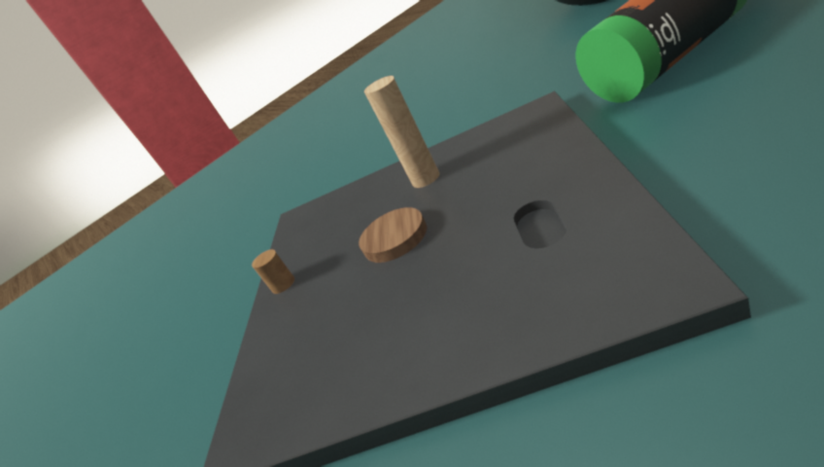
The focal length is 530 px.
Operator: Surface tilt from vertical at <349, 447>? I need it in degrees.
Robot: about 0 deg
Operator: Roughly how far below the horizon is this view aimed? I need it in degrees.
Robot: about 30 deg
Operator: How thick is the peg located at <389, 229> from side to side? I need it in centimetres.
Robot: about 4cm
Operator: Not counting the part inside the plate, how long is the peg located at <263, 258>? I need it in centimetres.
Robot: about 2cm
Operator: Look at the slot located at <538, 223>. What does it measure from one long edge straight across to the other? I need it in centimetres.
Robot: about 2cm
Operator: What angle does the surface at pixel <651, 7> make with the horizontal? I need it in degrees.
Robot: about 30 deg
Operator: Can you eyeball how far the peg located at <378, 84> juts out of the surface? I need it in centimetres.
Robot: about 6cm
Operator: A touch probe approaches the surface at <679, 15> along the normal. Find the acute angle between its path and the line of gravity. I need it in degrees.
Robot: about 64 deg
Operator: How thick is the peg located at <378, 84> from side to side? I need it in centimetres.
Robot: about 2cm
